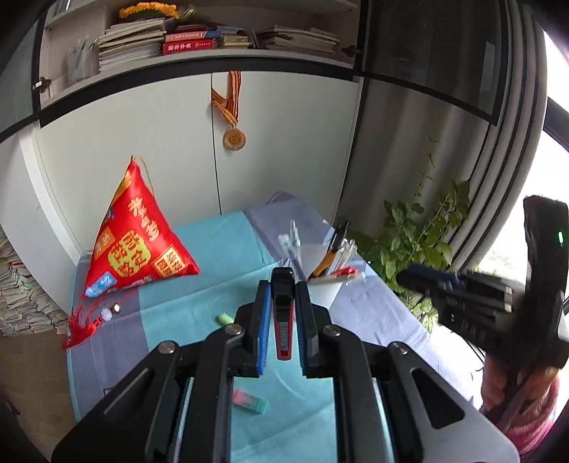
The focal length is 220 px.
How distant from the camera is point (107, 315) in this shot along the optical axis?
0.250 m

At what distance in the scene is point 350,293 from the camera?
343mm

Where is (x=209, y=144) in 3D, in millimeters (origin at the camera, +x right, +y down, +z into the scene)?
(-209, -241, 538)

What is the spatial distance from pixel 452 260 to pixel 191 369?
2.720 feet

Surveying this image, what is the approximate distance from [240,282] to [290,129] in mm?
505

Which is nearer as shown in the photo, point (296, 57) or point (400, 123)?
point (296, 57)

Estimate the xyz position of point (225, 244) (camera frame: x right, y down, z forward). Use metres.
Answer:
(-0.114, 0.023, 0.406)

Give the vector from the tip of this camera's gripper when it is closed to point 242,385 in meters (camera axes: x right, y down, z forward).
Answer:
(-0.054, 0.157, 0.092)

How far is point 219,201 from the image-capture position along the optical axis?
0.673m

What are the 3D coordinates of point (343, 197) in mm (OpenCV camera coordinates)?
(278, -171, 1028)

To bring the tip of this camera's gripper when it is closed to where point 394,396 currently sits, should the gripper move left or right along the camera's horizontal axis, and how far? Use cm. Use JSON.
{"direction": "right", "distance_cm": 3.5}

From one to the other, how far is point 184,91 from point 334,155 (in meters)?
0.581

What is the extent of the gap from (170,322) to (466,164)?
0.824m

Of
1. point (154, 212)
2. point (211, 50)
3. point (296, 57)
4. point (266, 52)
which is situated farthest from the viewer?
point (296, 57)

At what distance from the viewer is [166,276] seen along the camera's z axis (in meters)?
0.310

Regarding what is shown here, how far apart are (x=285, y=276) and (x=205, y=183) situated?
1.867 ft

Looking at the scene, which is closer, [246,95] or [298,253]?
[298,253]

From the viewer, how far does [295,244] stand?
0.858ft

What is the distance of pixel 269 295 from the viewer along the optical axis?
0.111 metres

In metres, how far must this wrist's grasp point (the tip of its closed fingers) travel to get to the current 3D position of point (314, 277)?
0.134

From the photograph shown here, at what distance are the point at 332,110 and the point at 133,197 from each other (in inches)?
26.12

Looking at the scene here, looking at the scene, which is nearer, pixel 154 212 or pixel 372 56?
pixel 154 212

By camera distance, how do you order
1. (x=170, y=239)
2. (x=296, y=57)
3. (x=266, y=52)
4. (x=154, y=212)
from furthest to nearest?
(x=296, y=57) > (x=266, y=52) > (x=170, y=239) > (x=154, y=212)

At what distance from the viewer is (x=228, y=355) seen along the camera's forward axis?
0.066 metres

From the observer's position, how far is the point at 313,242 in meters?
0.425

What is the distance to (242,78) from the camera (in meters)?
0.461

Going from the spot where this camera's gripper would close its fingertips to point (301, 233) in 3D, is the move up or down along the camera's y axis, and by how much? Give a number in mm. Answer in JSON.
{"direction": "up", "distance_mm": 32}
